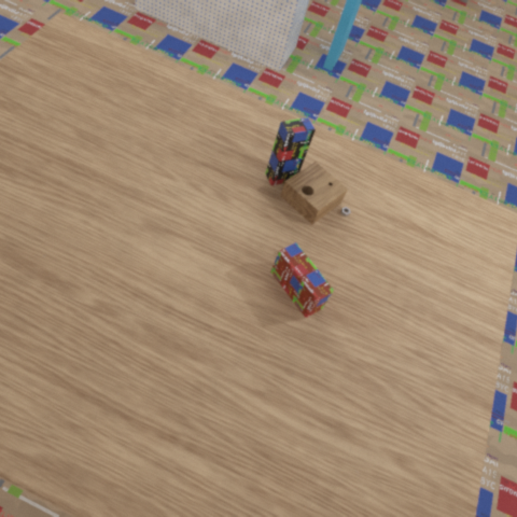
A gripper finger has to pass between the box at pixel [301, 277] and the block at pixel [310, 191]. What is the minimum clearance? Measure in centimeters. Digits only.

10.6

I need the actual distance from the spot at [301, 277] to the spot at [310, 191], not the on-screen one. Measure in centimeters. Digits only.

21.9

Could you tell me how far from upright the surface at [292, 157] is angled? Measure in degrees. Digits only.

0

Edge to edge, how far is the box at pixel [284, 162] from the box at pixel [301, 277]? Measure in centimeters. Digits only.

17.7

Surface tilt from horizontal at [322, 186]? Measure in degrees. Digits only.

1

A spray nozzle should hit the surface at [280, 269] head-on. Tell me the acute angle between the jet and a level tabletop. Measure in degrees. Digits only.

0

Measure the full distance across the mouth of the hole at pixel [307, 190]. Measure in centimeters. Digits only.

2.4

